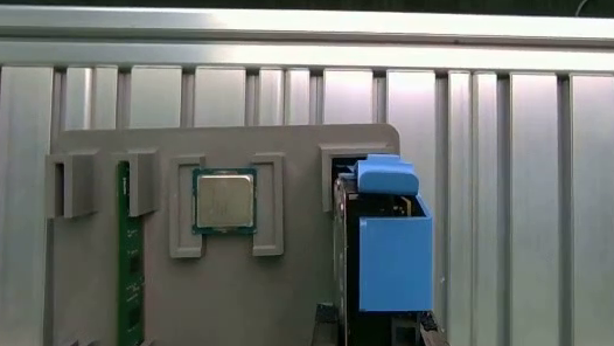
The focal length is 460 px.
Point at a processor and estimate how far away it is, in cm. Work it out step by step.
Pixel: (223, 200)
Endpoints: (193, 201), (256, 201)
Size in pixels = 256 - 193 = 63 px
Physical size ≈ 3.6 cm
Depth = focal length × physical size / size in pixels = 460 × 3.6 / 63 = 26.3 cm
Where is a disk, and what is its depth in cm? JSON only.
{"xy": [384, 250], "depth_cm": 12.6}
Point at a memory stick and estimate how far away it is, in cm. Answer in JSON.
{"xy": [123, 275], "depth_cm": 24.8}
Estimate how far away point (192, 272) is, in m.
0.271
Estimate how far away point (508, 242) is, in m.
0.289
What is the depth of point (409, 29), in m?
0.291
